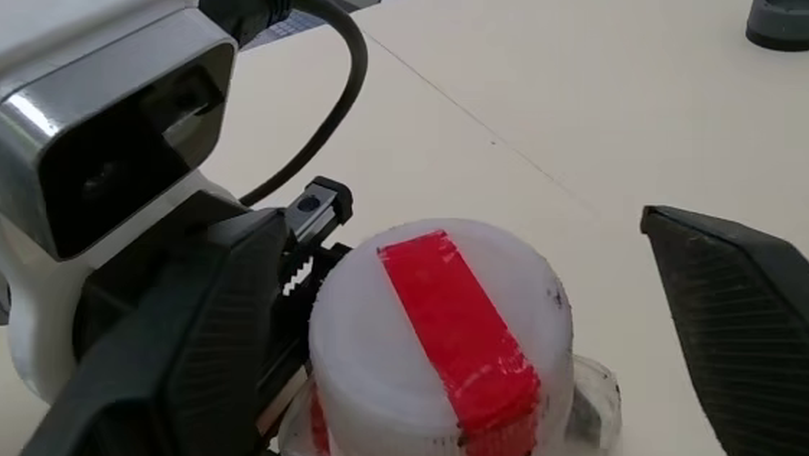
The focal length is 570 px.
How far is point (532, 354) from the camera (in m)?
0.08
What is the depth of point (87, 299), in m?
0.13
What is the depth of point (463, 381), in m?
0.07
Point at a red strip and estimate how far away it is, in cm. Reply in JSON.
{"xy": [491, 381], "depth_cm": 7.3}
